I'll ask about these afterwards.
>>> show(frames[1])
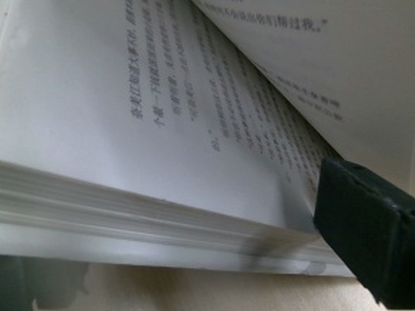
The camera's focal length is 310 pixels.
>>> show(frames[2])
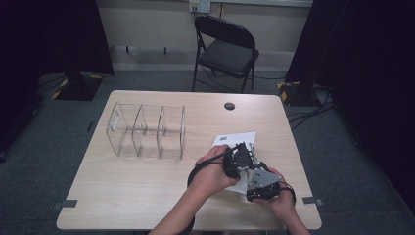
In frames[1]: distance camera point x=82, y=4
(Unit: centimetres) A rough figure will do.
8 cm
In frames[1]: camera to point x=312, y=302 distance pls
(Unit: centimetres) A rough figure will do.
15 cm
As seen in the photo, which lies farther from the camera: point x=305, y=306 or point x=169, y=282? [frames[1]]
point x=305, y=306
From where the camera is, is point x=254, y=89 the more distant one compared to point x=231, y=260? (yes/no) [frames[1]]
yes
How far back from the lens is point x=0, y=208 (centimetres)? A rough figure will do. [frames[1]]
5 cm
